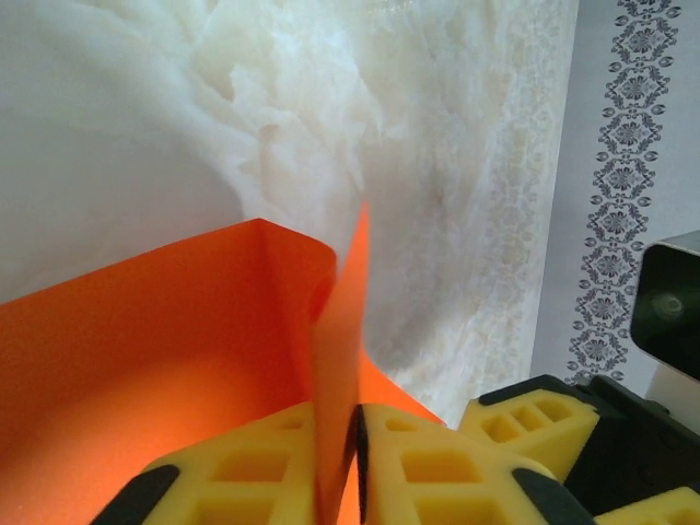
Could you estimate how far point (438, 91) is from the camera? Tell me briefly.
The depth of point (438, 91) is 21.6 cm.

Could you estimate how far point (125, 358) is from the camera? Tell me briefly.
The depth of point (125, 358) is 9.5 cm.

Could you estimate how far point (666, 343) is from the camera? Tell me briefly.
The depth of point (666, 343) is 14.3 cm.

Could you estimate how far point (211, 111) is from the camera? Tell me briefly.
The depth of point (211, 111) is 10.7 cm.

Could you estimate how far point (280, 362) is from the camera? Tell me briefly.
The depth of point (280, 362) is 13.3 cm.

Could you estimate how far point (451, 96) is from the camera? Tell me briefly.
The depth of point (451, 96) is 23.1 cm.

